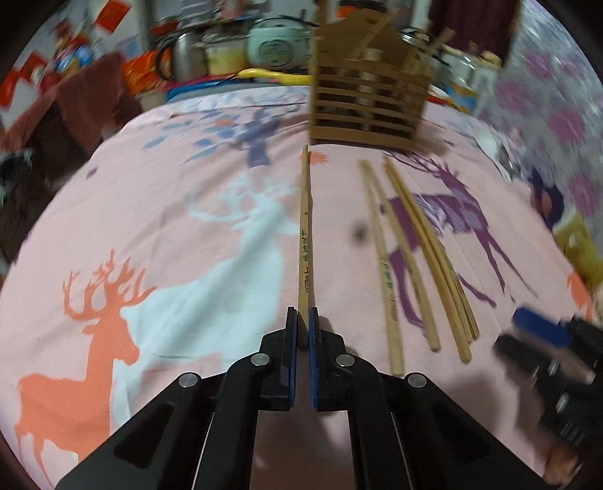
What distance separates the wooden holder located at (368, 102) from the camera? Its depth is about 218 mm.
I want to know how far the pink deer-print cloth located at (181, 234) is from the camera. 156 mm.
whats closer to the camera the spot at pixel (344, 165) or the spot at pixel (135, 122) Should be the spot at pixel (344, 165).
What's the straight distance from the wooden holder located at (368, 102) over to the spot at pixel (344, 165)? Roughly 90 mm in a straight line.
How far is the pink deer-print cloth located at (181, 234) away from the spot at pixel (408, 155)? 281 mm
